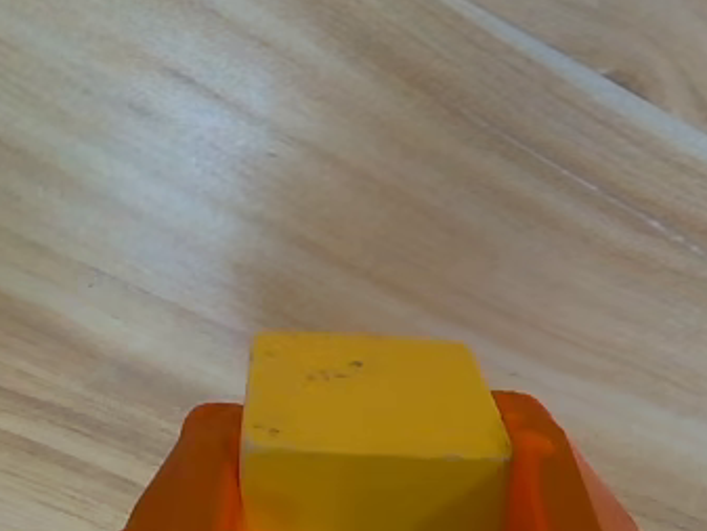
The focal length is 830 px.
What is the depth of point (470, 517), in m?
0.126
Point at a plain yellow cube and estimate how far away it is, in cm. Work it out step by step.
Pixel: (374, 435)
Edges: (242, 480), (506, 480)
Span in the image = 506 - 242 = 264 px
Physical span: about 3.9 cm
Distance = focal length * physical span / span in the image = 830 * 3.9 / 264 = 12.3 cm
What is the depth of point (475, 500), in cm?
12.4
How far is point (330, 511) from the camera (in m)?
0.125
